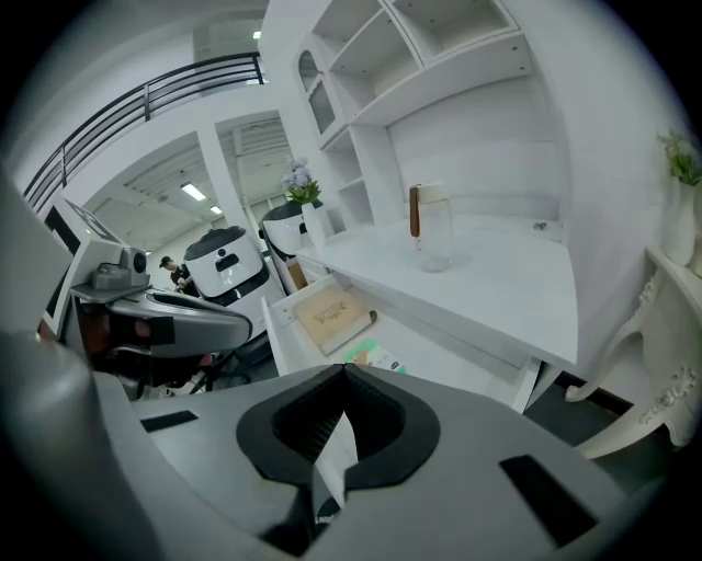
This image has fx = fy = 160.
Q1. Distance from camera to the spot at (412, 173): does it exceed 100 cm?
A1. No

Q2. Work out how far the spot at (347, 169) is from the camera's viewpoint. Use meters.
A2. 0.898 m

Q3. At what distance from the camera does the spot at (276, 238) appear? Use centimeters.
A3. 124.7 cm

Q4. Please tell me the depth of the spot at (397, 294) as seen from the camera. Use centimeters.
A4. 29.5 cm

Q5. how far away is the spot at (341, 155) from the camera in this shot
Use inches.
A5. 33.6 in

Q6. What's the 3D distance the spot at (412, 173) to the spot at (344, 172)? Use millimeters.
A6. 404 mm

